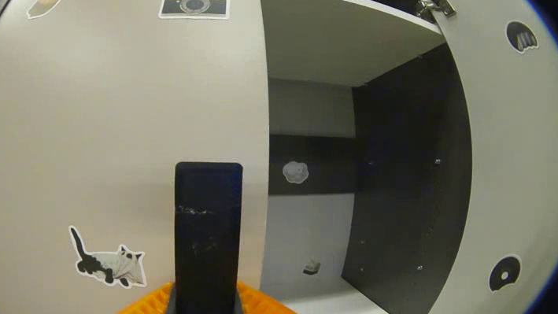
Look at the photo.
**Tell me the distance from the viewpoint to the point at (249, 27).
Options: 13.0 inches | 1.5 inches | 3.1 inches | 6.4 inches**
6.4 inches

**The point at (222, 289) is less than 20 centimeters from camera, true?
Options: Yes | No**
Yes

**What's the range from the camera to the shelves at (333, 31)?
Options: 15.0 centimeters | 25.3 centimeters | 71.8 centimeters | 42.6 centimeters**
25.3 centimeters

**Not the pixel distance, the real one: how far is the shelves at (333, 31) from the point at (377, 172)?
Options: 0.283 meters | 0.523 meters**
0.283 meters

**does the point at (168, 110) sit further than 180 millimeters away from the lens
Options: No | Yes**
No

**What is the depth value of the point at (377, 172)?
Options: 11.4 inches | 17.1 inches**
17.1 inches

